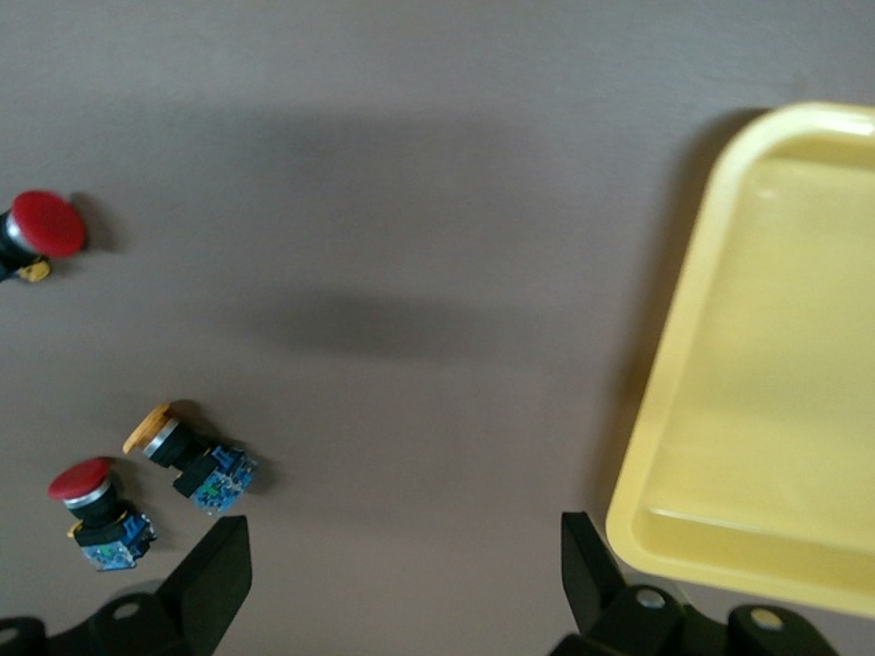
Distance, the cap @ (49, 226) to the yellow tray @ (745, 492) (inches)? Tell me briefly. The real-world distance between the cap @ (49, 226) and the yellow tray @ (745, 492) is approximately 17.2 inches.
need width of the cap @ (49, 226)
In inches, please. Tell me briefly. Measured across, the cap @ (49, 226) comes to 1.3 inches.
